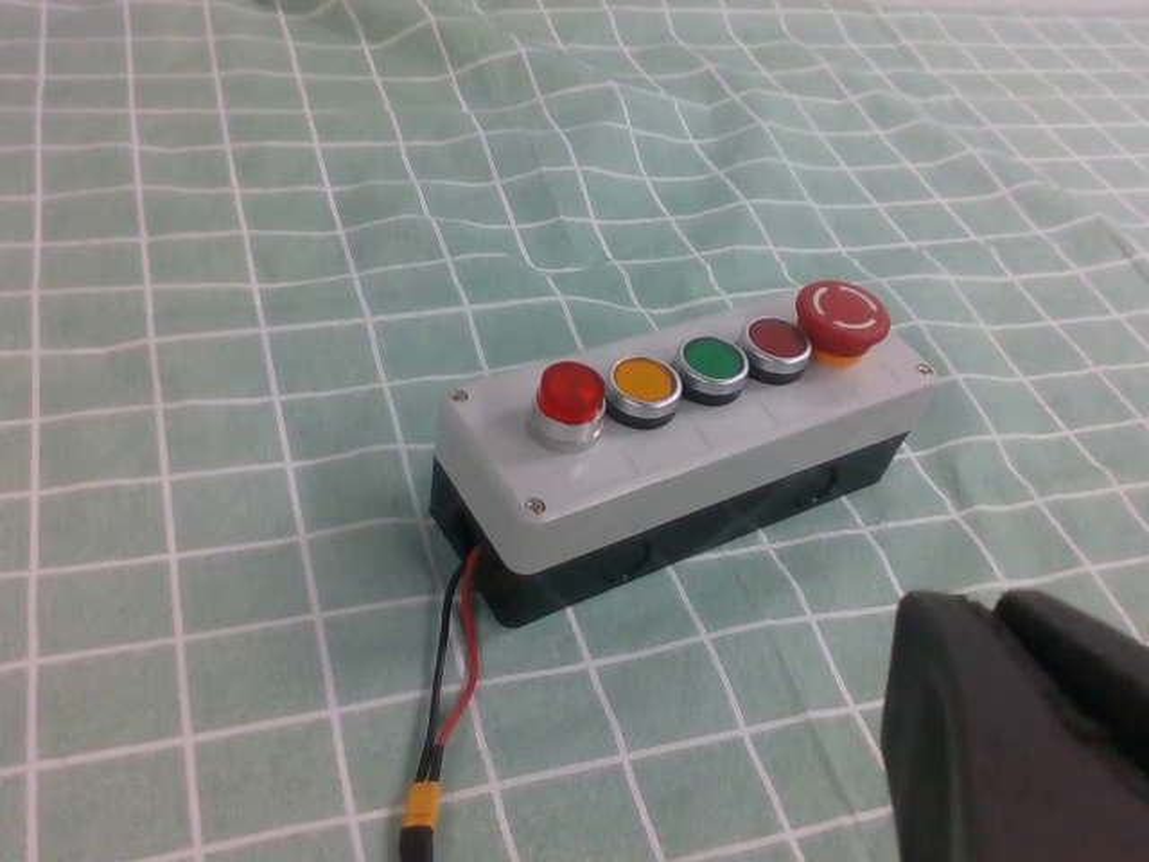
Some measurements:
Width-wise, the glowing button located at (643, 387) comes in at 2.8cm.
